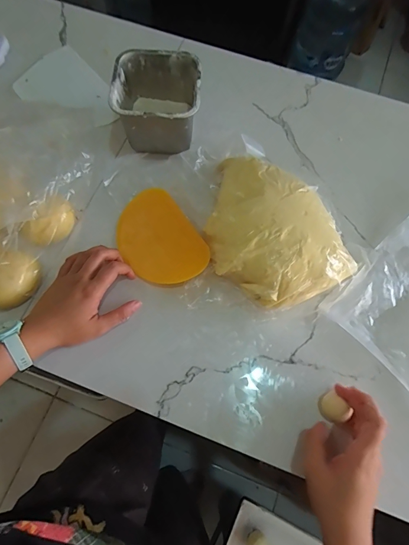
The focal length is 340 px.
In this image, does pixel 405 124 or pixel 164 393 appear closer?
pixel 164 393

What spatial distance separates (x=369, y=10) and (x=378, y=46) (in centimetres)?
20.1

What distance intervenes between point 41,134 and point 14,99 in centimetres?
12.6

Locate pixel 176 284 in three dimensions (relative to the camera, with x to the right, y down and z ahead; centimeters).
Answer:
(-3.6, 1.6, 43.5)

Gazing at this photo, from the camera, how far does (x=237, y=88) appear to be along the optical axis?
0.556 meters

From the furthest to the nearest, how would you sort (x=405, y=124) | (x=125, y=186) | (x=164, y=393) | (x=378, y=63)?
(x=378, y=63) > (x=405, y=124) > (x=125, y=186) > (x=164, y=393)

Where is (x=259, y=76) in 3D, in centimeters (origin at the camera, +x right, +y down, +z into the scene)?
(9.3, -33.2, 56.9)

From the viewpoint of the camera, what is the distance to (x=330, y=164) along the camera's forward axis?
20.23 inches

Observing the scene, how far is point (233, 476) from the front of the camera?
104.3cm

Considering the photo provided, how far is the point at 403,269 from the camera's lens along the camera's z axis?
1.489 ft

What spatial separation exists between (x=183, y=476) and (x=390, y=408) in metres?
0.841

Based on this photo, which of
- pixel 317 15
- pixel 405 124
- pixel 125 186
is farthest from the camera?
pixel 317 15

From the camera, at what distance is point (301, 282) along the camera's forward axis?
39.9 centimetres

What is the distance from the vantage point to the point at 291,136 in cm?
53.2

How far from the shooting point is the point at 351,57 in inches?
66.65

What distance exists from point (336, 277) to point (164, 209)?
0.816 ft

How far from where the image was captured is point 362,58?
1.682 meters

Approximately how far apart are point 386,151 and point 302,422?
422 millimetres

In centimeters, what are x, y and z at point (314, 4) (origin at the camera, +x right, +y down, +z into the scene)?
(45.2, -110.6, 138.5)

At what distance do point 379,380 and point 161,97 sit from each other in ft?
1.638

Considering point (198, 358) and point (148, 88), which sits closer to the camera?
point (198, 358)

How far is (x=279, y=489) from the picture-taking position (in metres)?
1.021

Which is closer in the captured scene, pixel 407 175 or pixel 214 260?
pixel 214 260
